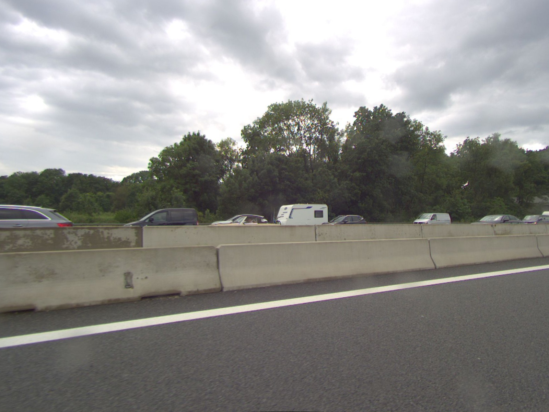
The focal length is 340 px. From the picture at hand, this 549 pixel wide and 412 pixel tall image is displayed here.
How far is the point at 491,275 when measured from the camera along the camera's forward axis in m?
7.54

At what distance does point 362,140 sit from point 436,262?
1868 inches

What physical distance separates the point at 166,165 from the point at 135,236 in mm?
43373

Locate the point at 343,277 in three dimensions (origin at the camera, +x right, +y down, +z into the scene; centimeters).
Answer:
(152, 151, 739)

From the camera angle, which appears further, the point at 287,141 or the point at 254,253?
the point at 287,141

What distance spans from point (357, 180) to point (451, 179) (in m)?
33.4

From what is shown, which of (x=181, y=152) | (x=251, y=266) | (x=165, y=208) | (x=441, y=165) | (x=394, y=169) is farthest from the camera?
(x=441, y=165)

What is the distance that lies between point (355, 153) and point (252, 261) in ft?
165

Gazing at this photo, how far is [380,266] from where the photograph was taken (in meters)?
8.03

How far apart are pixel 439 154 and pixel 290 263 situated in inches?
2673

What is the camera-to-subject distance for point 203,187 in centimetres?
5270

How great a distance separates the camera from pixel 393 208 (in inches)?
2453

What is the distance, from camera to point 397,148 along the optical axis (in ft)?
187

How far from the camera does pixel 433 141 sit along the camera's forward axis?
211ft

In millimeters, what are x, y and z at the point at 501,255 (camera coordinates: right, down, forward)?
(7328, 1536, 10579)

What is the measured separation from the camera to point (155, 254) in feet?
19.0

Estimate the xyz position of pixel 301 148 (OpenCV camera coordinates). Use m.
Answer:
(5.53, -11.42, 69.54)

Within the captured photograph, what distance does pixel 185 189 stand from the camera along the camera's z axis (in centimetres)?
5258

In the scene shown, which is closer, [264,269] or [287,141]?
[264,269]

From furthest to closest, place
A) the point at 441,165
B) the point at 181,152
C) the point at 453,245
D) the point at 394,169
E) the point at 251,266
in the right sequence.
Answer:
the point at 441,165 > the point at 394,169 > the point at 181,152 > the point at 453,245 > the point at 251,266

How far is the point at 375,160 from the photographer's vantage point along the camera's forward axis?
176 ft

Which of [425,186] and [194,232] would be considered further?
[425,186]

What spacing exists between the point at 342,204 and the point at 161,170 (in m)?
27.9
